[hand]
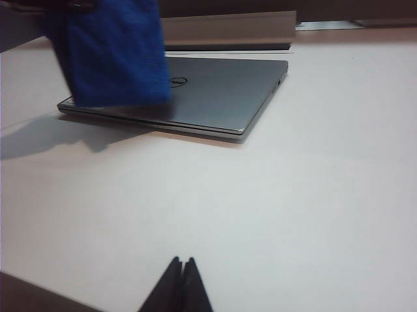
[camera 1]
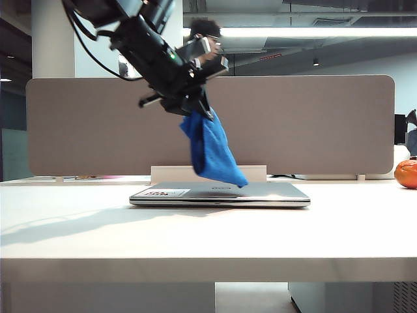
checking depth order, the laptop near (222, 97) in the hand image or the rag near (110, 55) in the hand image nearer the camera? Measured from the camera, the closer of the laptop near (222, 97) in the hand image and the rag near (110, 55) in the hand image is the rag.
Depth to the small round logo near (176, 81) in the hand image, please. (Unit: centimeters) Seen from the camera, the small round logo near (176, 81) in the hand image lies at a depth of 49.7 cm.
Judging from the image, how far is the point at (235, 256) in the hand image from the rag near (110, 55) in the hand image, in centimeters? The 3D distance between the point at (235, 256) in the hand image and the rag near (110, 55) in the hand image comes to 26.4 cm.
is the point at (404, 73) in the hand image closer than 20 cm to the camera No.
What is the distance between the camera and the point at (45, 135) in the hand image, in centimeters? Along the camera's viewing axis, the point at (45, 135) in the hand image is 43.5 cm out.
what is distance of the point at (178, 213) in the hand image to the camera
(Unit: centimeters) The depth of the point at (178, 213) in the hand image is 27.9 cm.
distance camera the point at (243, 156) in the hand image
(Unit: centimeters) Seen from the camera, the point at (243, 156) in the hand image lies at a depth of 33.9 cm.
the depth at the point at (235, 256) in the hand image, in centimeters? The distance between the lens and the point at (235, 256) in the hand image is 23.5 cm.
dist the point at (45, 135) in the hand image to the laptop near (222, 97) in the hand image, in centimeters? Measured in 3D, the distance from the point at (45, 135) in the hand image to the laptop near (222, 97) in the hand image is 26.3 cm.
